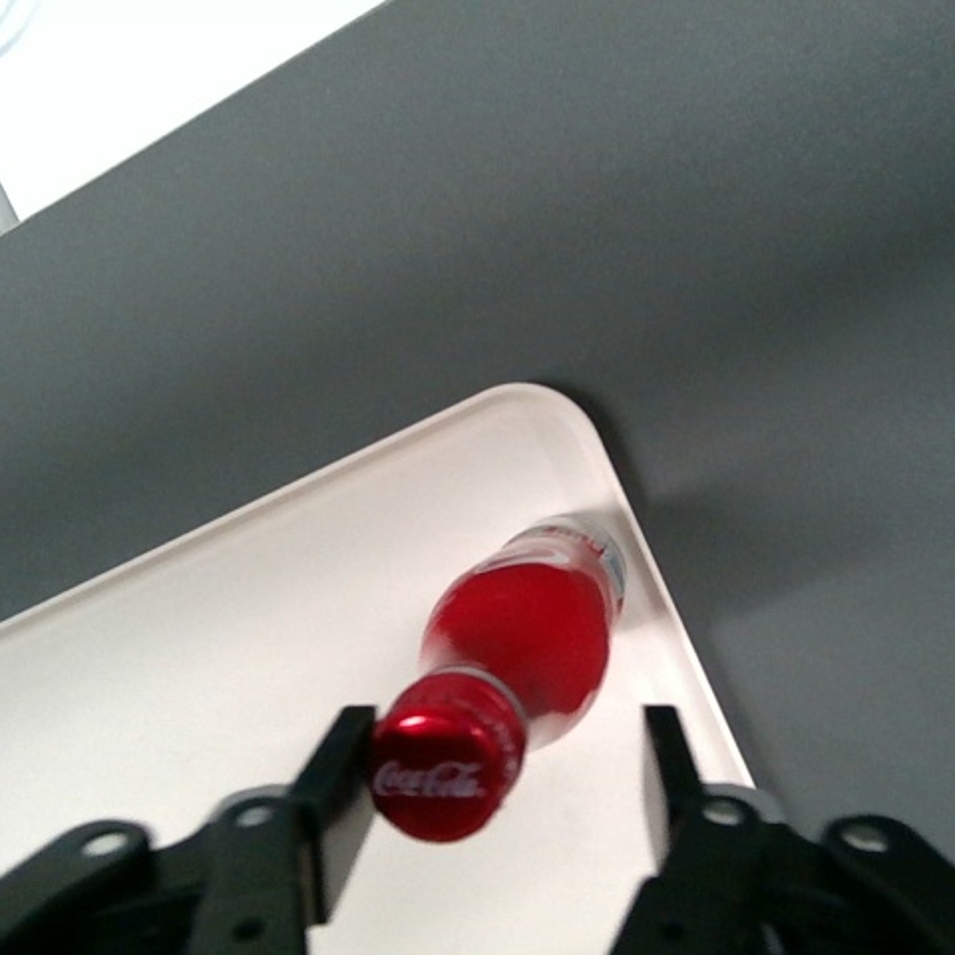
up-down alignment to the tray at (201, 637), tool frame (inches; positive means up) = -1.6
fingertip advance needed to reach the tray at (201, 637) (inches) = 7.0
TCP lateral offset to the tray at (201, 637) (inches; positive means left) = +5.7
